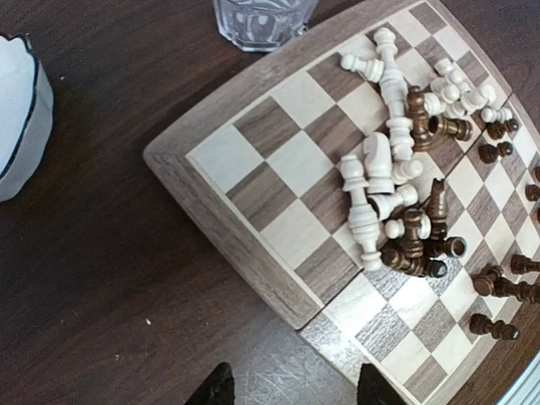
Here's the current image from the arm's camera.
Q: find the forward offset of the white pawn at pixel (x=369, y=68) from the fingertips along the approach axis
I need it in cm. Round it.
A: In the pointing direction, the distance still to close between the jaws and the white pawn at pixel (x=369, y=68) is 14cm.
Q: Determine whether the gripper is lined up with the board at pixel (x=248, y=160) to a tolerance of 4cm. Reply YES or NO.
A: NO
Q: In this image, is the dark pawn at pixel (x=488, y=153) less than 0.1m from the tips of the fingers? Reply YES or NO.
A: NO
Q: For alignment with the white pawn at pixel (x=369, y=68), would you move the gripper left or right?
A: To grasp the white pawn at pixel (x=369, y=68), the jaws have to slide right.
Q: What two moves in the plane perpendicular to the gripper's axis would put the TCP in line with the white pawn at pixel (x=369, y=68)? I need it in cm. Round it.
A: The sideways and vertical offset from the gripper's axis to the white pawn at pixel (x=369, y=68) is 5cm right and 11cm up.
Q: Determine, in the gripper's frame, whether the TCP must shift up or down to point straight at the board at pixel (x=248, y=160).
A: To aim directly at the board at pixel (x=248, y=160), the end effector must shift, in its own frame, up.
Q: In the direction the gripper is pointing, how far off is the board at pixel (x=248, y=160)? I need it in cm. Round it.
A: The approach-axis offset between the TCP and the board at pixel (x=248, y=160) is 11cm.
